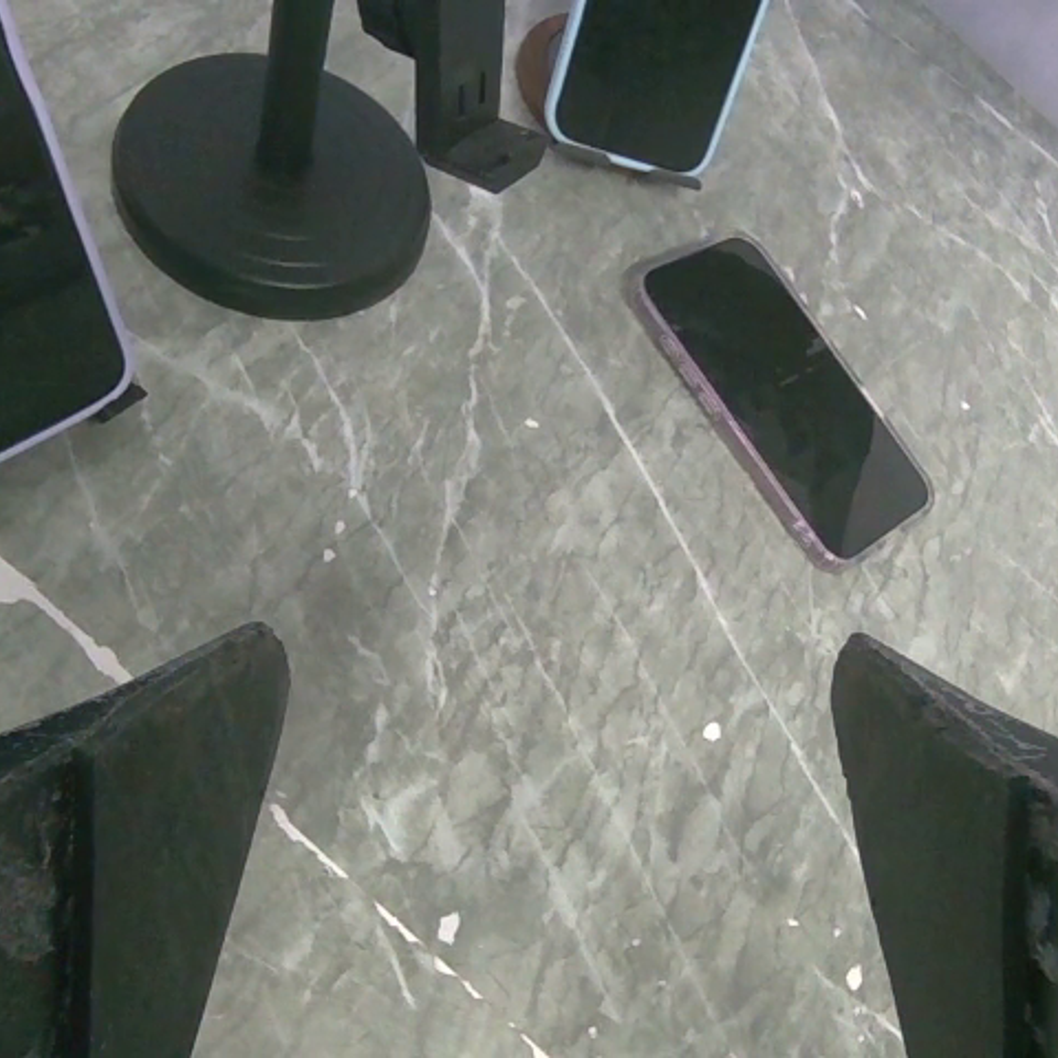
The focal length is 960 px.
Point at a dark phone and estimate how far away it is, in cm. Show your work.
Pixel: (743, 342)
Endpoints: (679, 254), (883, 537)
Size in pixels = √((883 − 679)² + (537 − 254)²) = 349 px
True size ≈ 14.7 cm
Depth = focal length × true size ÷ size in pixels = 960 × 14.7 ÷ 349 = 40.4 cm
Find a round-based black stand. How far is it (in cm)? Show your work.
Pixel: (270, 177)
Endpoints: (198, 60), (342, 313)
Size in pixels = √((342 − 198)² + (313 − 60)²) = 291 px
True size ≈ 11.0 cm
Depth = focal length × true size ÷ size in pixels = 960 × 11.0 ÷ 291 = 36.3 cm
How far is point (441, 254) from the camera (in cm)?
37.5
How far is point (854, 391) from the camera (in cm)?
41.5
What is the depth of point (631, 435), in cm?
37.5
